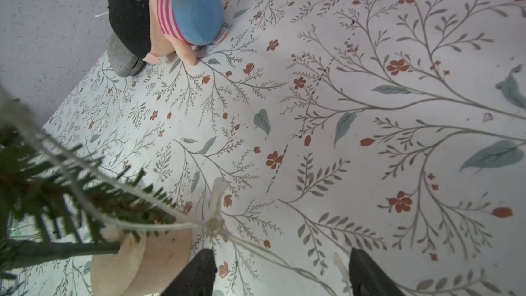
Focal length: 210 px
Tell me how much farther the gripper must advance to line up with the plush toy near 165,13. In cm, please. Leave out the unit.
26.3
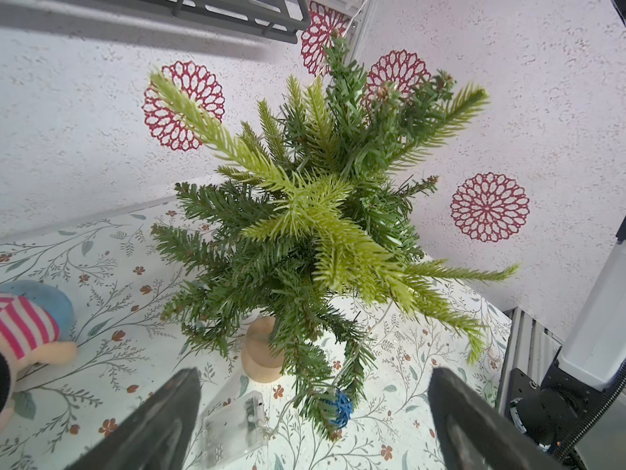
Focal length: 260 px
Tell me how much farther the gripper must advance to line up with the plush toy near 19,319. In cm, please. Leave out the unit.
15.2
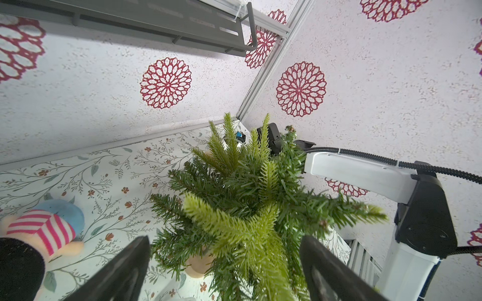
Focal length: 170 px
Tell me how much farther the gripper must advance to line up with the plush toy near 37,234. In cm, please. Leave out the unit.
12.3
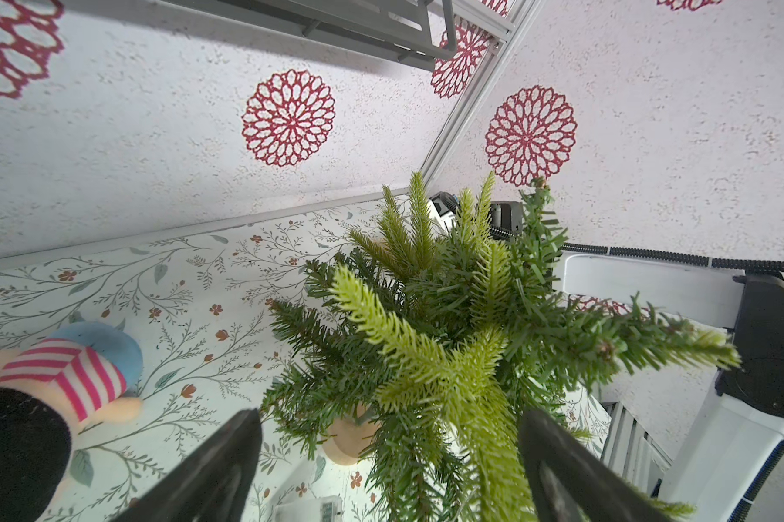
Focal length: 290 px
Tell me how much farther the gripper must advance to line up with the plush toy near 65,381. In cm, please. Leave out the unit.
12.5
